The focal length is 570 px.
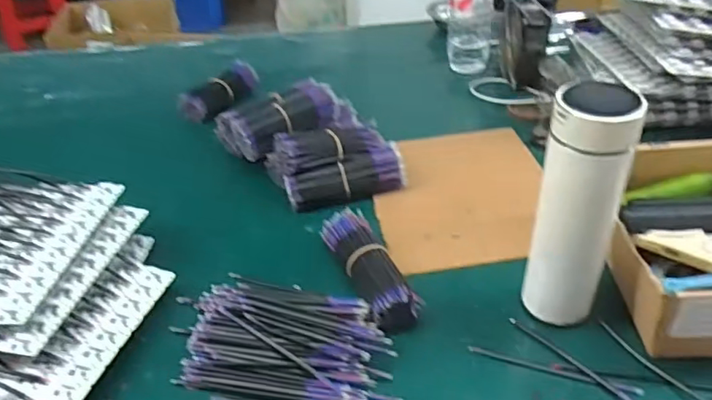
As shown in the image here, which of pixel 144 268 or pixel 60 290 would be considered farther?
pixel 144 268

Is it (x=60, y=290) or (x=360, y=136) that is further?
(x=360, y=136)

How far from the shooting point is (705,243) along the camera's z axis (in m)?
0.53

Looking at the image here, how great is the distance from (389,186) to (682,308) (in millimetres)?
345

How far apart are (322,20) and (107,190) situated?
5.933 feet

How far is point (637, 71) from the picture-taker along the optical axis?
0.78 metres

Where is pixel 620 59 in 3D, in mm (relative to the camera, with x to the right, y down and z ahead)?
(373, -198, 800)

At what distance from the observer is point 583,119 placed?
41.5 cm

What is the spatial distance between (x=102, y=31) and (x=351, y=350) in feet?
5.75

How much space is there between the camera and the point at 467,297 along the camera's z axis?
1.861ft

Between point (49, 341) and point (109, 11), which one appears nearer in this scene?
point (49, 341)

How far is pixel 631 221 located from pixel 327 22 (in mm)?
1890

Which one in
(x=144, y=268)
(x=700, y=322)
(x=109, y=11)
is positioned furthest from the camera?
(x=109, y=11)

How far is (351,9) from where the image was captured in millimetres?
2260

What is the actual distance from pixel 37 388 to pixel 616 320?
51.7 centimetres

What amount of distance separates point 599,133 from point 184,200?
0.52 m

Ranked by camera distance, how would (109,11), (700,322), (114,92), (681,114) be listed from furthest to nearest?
(109,11), (114,92), (681,114), (700,322)

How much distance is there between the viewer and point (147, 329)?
53.5 cm

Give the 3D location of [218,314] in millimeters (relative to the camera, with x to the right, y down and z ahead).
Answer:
(-127, 106, 525)

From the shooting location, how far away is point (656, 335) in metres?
0.49

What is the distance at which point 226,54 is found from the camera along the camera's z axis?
1.07 metres

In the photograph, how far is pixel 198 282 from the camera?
23.03 inches

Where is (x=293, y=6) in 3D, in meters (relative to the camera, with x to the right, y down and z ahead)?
(-0.245, -0.760, 2.223)
